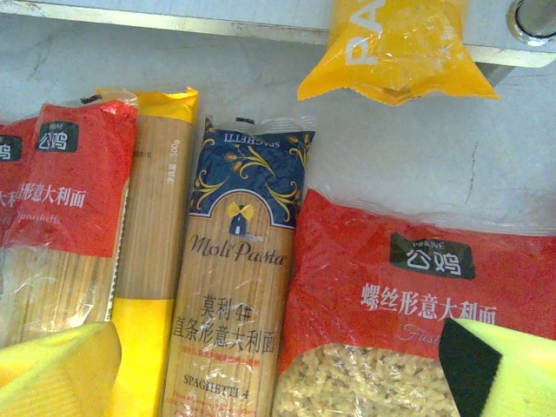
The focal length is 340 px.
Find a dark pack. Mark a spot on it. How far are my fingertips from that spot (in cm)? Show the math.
Where the fingertips would meet: at (279, 338), depth ≈ 9.3 cm
Dark pack: at (239, 287), depth ≈ 22.5 cm
Forward = object depth − fingertip depth = 22.5 − 9.3 = 13.2 cm
Right of the fingertips ≈ -2.4 cm
Down from the fingertips ≈ 1.6 cm
Distance = √(forward² + right² + down²) = √(13.2² + (-2.4)² + 1.6²) = 13.5 cm
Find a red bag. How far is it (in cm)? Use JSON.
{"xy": [417, 287], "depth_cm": 19.5}
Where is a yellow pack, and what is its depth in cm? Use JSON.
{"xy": [395, 48], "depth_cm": 15.9}
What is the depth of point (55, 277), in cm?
21.9
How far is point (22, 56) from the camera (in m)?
0.30
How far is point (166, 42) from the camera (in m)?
0.28
